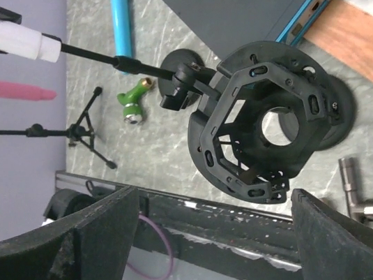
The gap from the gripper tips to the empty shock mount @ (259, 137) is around 10.0 centimetres.
